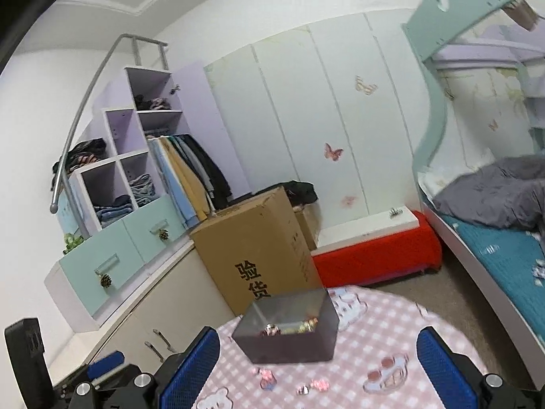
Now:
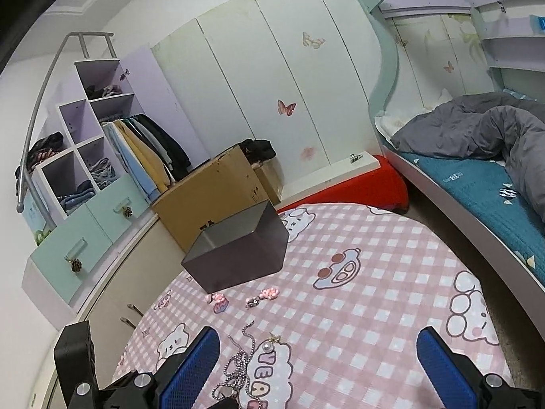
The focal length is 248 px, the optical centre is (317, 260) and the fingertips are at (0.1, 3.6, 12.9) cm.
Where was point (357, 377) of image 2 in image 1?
out of view
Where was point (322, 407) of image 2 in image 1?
out of view
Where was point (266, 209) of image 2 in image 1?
[323, 299]
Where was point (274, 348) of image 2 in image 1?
out of view
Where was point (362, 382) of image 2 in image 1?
out of view
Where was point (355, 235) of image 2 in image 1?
[405, 339]
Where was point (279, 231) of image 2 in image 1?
[330, 317]
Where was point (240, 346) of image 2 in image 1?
out of view
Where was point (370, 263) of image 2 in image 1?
[416, 375]
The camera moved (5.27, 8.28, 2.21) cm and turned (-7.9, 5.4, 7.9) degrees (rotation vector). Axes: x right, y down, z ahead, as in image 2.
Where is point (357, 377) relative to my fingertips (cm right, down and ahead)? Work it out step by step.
Same point in image 1: out of view, so can't triangulate
Depth by eye: about 17.8 cm
Right of the camera: about 3.2 cm
Down from the camera: about 9.2 cm
From the fingertips = (right, down, depth) - fingertips = (3.2, 9.2, 17.8) - (0.1, 3.6, 12.9) = (3.1, 5.6, 4.9) cm
Between the fingers? no
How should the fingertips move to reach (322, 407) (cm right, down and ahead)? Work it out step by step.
Same point in image 1: out of view, so can't triangulate
Depth by eye: about 16.9 cm
Right of the camera: about 0.4 cm
Down from the camera: about 11.4 cm
From the fingertips = (right, down, depth) - fingertips = (0.4, 11.4, 16.9) - (0.1, 3.6, 12.9) = (0.3, 7.8, 4.0) cm
Between the fingers? no
